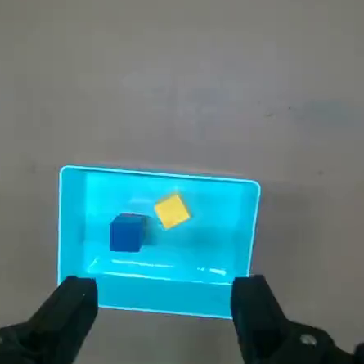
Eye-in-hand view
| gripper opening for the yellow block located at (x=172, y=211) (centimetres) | 5.7 |
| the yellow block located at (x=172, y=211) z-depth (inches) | 22.0 |
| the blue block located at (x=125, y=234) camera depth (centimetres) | 51.7 |
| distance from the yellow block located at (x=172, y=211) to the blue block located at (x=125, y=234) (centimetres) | 9.2 |
